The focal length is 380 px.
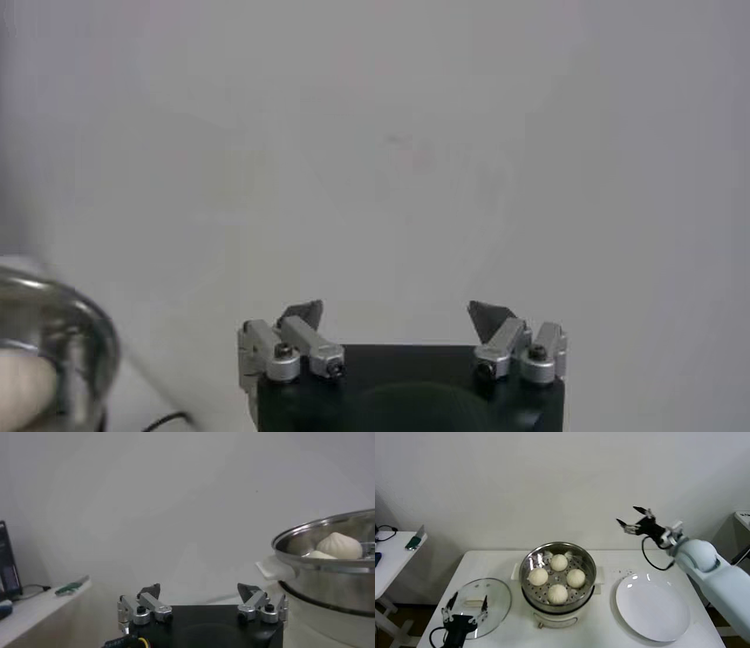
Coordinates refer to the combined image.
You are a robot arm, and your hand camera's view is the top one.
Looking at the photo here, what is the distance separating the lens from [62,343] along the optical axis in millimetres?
338

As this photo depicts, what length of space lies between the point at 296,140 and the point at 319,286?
0.174m

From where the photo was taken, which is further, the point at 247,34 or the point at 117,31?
the point at 117,31

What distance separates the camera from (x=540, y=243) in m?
0.326

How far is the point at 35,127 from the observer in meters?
0.801

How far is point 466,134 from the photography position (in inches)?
13.97

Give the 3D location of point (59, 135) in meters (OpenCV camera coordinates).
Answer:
(-0.631, -0.162, 0.751)

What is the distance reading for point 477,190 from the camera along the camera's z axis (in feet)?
1.152

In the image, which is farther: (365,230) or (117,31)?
(117,31)

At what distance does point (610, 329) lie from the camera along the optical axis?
0.989 ft

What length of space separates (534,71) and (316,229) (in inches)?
10.77

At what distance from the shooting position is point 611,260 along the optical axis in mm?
300

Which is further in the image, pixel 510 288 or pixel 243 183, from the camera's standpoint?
pixel 243 183

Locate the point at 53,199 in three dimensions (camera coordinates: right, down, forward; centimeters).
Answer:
(-65.4, -3.5, 76.2)

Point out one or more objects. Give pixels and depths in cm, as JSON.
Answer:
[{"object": "steamer", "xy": [52, 346], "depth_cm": 33.6}]

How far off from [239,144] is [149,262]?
268mm

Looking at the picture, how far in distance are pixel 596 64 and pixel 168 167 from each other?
0.567 m

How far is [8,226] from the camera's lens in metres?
0.857
